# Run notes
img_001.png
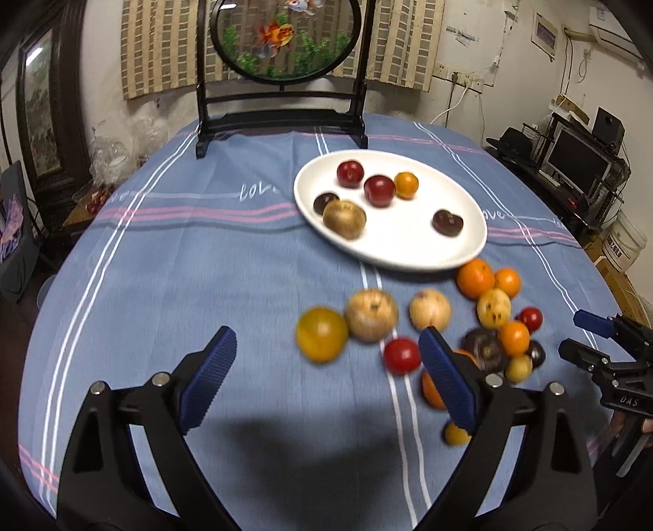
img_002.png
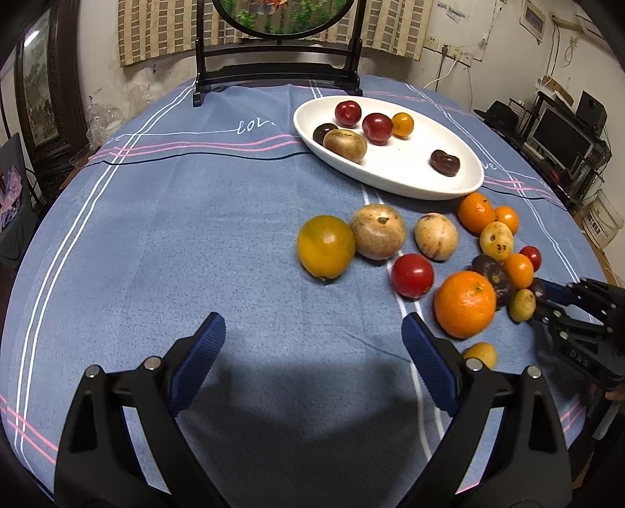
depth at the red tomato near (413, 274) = 14.4 centimetres
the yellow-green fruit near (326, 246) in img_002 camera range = 14.3 centimetres
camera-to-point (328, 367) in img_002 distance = 12.4 centimetres
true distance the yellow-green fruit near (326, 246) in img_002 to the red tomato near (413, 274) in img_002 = 5.9 centimetres
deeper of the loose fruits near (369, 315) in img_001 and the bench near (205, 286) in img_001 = The bench
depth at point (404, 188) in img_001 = 33.0 centimetres
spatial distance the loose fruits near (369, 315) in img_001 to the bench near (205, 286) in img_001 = 15.0 centimetres
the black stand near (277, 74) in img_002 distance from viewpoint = 42.2 centimetres
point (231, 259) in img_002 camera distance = 16.3 centimetres
